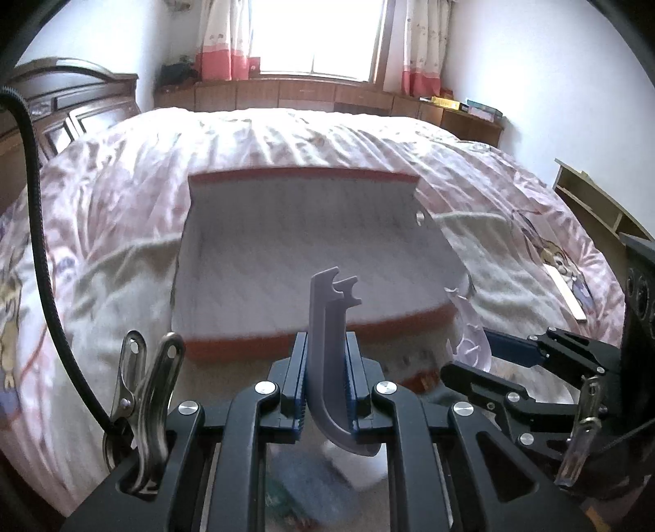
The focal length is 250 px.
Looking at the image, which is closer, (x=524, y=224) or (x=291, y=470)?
(x=291, y=470)

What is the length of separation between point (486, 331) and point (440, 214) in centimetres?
30.9

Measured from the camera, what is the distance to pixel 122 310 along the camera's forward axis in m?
0.198

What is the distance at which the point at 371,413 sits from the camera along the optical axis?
0.072 m

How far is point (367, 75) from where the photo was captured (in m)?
2.234

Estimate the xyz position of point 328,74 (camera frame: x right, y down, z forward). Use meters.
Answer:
(0.001, -2.241, 2.146)

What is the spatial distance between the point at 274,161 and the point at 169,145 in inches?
12.71

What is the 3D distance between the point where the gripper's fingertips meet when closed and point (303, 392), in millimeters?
48

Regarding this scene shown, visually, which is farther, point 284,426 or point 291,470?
point 291,470

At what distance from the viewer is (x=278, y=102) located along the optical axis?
6.065 feet

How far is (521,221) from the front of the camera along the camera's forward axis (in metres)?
0.464

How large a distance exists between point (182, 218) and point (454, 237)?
0.430m

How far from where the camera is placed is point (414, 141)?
24.53 inches

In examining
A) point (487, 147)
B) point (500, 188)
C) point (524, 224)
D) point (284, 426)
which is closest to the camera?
point (284, 426)

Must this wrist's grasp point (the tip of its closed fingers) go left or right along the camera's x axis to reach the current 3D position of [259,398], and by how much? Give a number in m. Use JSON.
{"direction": "left", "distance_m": 0.022}

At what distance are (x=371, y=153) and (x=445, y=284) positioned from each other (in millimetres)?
348

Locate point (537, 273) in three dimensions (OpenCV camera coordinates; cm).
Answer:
(40.1, -0.5, 36.0)

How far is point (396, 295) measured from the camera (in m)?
0.272

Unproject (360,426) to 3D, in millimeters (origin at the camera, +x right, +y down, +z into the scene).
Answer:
(10, 46, 66)

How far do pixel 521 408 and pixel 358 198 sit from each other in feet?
0.918

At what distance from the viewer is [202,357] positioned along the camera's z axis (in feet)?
0.589

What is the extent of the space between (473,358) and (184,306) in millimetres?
228

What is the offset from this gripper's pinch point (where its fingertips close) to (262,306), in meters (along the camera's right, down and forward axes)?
(-0.064, -0.004, 0.110)

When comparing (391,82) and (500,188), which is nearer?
(500,188)

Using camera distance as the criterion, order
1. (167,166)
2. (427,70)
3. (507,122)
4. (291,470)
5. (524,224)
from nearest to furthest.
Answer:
(291,470) → (167,166) → (524,224) → (507,122) → (427,70)

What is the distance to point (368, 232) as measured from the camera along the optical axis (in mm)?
335

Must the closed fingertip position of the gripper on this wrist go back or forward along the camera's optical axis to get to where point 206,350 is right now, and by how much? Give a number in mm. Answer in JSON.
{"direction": "forward", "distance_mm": 41}
